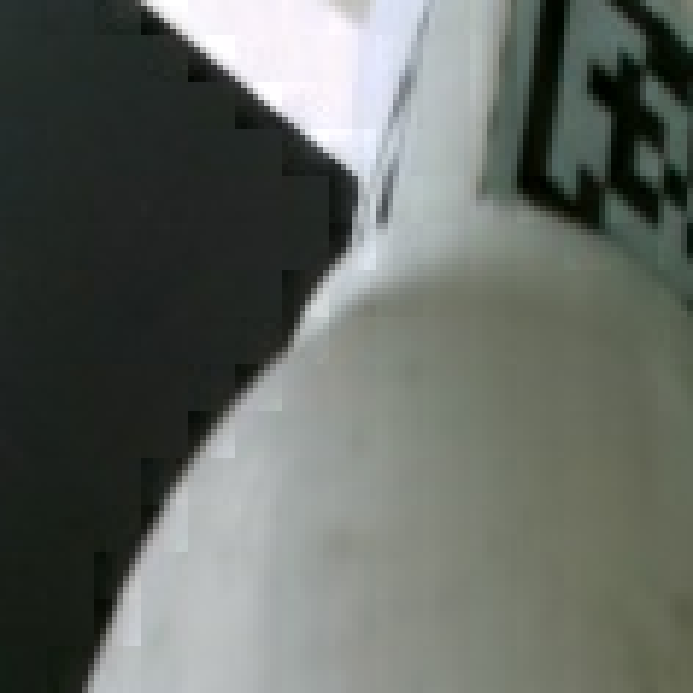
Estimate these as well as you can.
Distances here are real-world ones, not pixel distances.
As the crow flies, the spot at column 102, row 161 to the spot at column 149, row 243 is 1.8 centimeters.
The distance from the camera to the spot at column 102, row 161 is 26.4 centimeters.
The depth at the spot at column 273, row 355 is 28.1 centimeters.
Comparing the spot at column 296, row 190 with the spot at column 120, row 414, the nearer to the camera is the spot at column 296, row 190.
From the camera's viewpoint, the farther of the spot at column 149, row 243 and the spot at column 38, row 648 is the spot at column 38, row 648.
